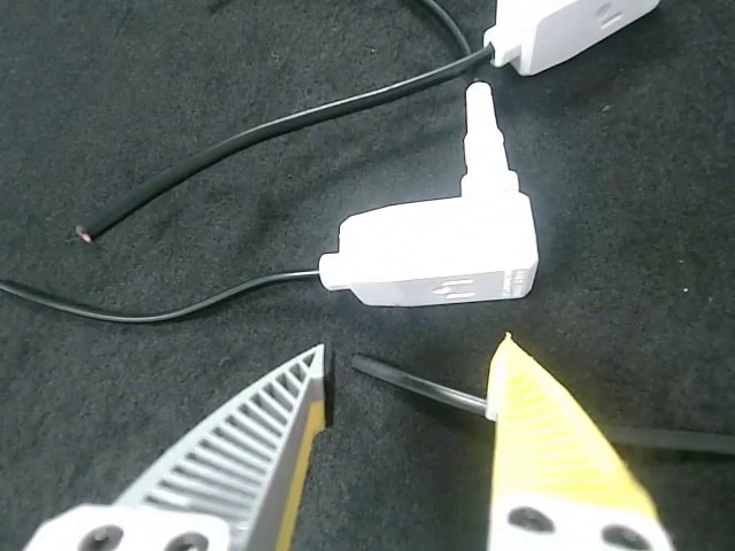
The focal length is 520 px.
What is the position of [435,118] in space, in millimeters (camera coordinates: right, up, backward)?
(24, 54, -177)

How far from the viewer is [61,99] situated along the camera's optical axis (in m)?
0.219

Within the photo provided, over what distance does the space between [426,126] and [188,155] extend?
3.54 inches

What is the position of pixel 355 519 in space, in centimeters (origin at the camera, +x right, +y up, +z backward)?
(-0.3, -6.9, -14.8)

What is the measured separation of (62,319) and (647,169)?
203 mm

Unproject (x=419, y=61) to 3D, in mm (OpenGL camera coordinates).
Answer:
(19, 77, -185)

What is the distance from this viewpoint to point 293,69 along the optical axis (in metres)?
0.196

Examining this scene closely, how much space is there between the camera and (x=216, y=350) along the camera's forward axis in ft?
0.564

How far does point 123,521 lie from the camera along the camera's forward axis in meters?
0.071

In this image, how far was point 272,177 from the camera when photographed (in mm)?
186

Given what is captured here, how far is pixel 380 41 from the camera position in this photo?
19.1 centimetres

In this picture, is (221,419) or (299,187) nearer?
(221,419)

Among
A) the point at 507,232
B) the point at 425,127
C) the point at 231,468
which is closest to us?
the point at 231,468

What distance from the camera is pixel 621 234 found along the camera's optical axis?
6.00 inches

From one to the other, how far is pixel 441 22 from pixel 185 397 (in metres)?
0.156

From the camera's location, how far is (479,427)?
0.147 metres

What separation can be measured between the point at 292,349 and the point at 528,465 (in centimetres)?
9.1

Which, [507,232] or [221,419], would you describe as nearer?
[221,419]

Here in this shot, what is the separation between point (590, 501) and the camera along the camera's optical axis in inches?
3.23

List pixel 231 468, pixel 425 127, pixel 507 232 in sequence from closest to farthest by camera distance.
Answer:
pixel 231 468 → pixel 507 232 → pixel 425 127

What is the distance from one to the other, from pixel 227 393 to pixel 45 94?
157 millimetres

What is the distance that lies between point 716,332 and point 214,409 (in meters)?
0.148

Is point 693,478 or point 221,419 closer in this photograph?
point 221,419
